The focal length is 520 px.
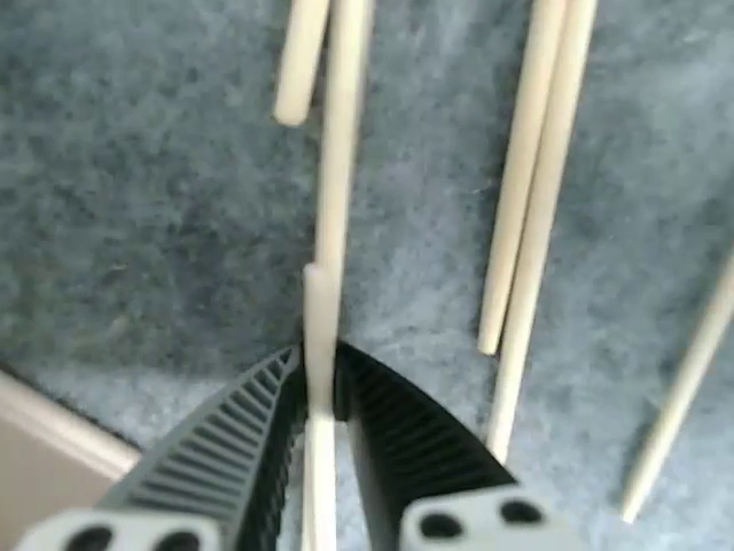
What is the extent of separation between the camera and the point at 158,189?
0.116 meters

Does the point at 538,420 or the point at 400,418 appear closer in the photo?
the point at 400,418

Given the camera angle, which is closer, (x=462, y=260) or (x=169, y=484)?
(x=169, y=484)

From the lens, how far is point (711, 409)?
0.149 m

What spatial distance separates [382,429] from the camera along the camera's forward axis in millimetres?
98

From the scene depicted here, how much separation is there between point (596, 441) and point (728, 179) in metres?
0.079

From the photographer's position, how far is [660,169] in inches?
4.59

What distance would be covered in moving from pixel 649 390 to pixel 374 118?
0.351ft

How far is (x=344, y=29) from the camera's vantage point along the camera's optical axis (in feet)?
0.328

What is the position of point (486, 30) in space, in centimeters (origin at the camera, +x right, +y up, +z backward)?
(2.6, 4.7, -10.4)

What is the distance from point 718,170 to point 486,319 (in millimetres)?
61

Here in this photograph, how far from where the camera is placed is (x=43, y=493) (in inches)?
5.92

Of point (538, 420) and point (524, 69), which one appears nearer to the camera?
point (524, 69)

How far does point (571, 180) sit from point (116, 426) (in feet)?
0.439

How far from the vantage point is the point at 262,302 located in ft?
0.431

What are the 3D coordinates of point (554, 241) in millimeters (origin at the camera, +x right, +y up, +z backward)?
(47, 7, -123)

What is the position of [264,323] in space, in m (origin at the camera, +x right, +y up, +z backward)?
(-0.023, -0.014, -0.134)

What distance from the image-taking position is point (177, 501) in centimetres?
8.0

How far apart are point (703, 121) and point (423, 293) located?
0.071 meters

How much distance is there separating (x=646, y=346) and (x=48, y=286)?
0.495 ft

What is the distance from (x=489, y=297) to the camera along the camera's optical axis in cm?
12.8
